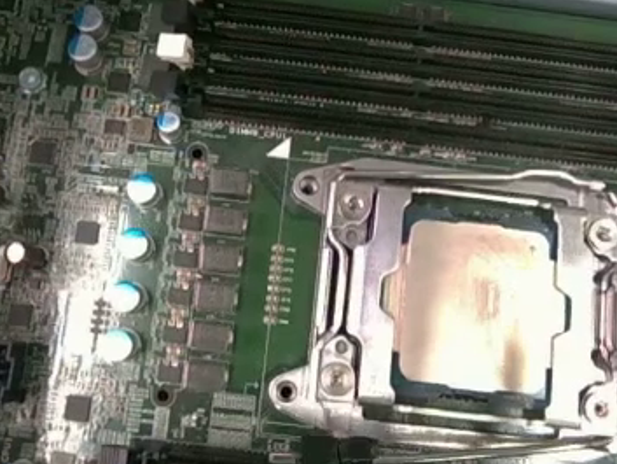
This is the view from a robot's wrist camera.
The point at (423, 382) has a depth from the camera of eighteen centimetres.
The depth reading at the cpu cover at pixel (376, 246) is nineteen centimetres.
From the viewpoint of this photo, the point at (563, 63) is twenty centimetres away.
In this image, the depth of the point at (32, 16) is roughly twenty centimetres.
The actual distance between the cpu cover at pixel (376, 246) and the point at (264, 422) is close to five centimetres.
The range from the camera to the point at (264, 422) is eighteen centimetres.
